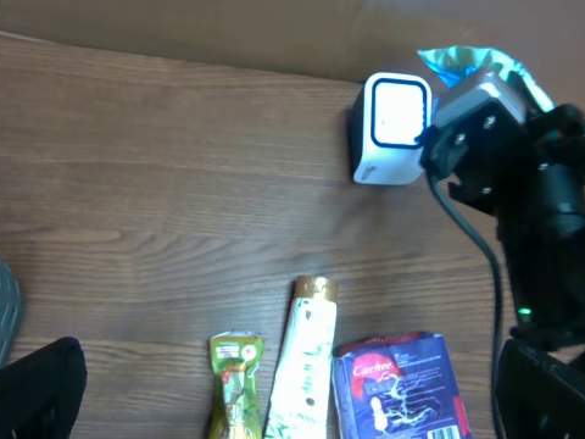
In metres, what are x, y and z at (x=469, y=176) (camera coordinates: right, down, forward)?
(0.132, -0.032, 0.297)

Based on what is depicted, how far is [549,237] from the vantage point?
0.250 metres

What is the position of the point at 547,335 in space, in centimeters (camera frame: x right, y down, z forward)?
(15.7, 7.2, 24.4)

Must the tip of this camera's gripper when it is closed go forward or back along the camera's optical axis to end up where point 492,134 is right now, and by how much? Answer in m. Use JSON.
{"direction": "forward", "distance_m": 0.162}

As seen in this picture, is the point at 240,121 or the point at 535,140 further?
the point at 240,121

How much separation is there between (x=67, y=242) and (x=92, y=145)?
0.125 metres

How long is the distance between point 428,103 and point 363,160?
4.27 inches

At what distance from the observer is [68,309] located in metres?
0.423

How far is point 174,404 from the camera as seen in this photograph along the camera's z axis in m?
0.413

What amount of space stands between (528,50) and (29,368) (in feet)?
2.083

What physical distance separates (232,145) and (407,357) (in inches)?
13.06

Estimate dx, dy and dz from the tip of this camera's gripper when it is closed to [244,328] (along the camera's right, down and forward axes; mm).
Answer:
(-53, 91, 356)

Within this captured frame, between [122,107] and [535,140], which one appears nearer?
[535,140]

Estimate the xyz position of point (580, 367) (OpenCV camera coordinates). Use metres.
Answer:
(0.169, 0.087, 0.232)

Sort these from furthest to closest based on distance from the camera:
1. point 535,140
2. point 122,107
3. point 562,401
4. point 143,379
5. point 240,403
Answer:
point 122,107, point 143,379, point 240,403, point 535,140, point 562,401

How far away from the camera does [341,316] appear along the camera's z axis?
476 millimetres

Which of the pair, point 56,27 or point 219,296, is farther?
point 56,27

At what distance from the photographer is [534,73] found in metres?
0.567

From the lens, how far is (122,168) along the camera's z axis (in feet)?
1.587

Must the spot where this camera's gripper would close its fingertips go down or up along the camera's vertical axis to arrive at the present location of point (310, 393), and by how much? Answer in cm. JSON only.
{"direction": "down", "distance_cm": 14.5}

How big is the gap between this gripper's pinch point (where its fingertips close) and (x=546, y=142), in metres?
0.253

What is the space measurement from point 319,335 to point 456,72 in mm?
293

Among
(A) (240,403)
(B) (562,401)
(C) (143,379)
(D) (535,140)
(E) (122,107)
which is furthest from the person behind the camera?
(E) (122,107)

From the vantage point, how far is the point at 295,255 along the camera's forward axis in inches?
19.26

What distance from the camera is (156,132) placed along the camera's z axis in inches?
20.00

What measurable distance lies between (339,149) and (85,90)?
344 millimetres

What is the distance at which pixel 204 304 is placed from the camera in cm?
45.1
